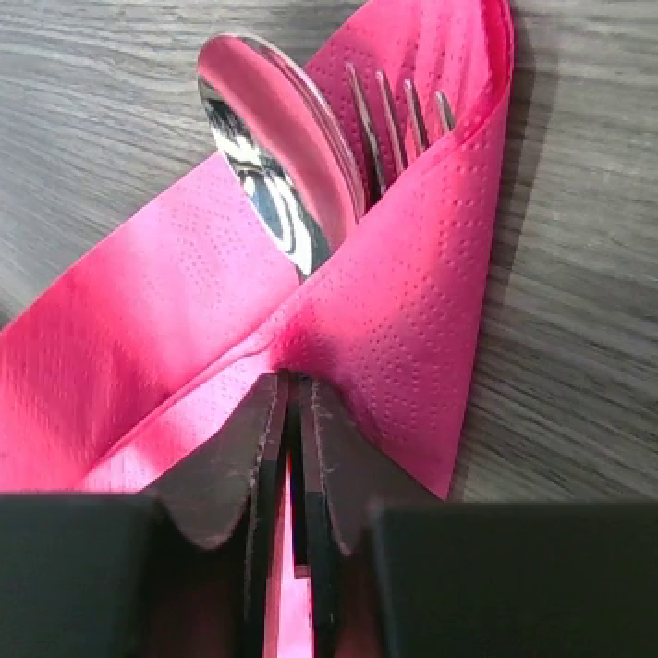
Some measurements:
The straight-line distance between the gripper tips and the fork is 5.2 centimeters.
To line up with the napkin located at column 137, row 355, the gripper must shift left.
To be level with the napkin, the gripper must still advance 2.1 centimeters.
